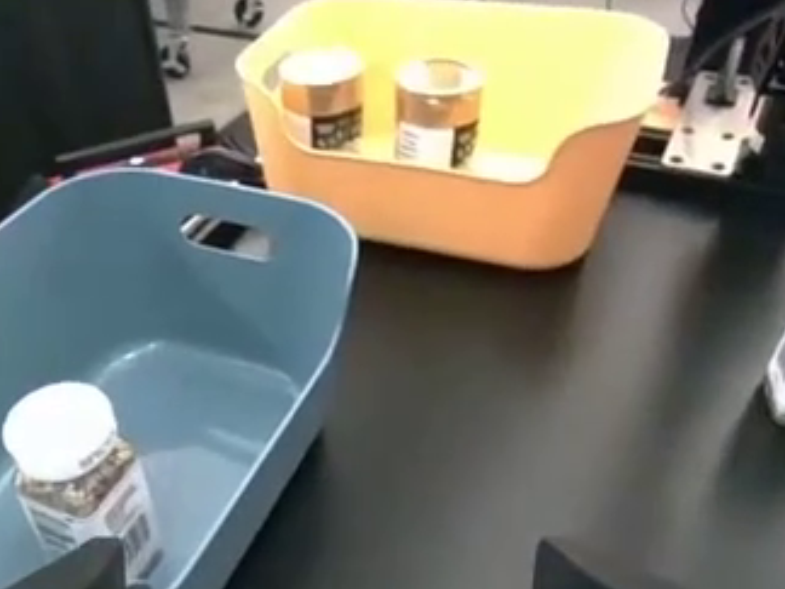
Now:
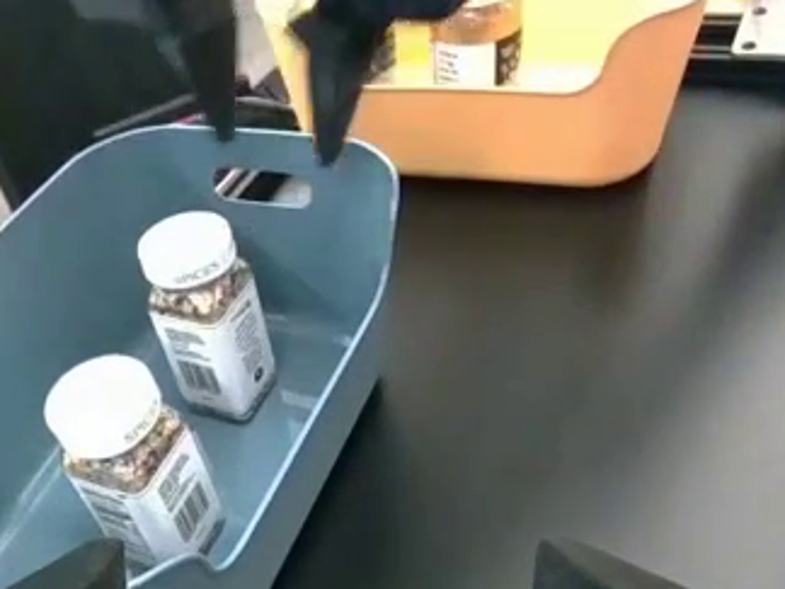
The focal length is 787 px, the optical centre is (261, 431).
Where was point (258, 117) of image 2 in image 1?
[225, 168]
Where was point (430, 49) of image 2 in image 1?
[394, 127]
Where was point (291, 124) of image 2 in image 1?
[259, 181]
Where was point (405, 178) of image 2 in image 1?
[364, 243]
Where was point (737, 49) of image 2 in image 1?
[666, 161]
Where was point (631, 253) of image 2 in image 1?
[561, 335]
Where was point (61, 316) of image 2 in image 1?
[21, 339]
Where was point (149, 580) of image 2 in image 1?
out of view
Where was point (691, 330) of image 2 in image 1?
[610, 412]
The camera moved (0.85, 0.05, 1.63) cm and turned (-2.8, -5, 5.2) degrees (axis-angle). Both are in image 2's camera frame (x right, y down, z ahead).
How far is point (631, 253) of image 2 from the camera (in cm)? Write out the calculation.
In image 1: (561, 335)
Lens distortion: small
Corrected for the turn = (561, 335) rotated by (2.8, 5, -5.2) degrees = (633, 260)
Parallax in y = 260 - 253 = 7 px, too small to triangulate
Estimated depth: about 46.4 cm
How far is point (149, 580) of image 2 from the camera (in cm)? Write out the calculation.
In image 1: out of view, so can't triangulate
Estimated depth: about 24.4 cm
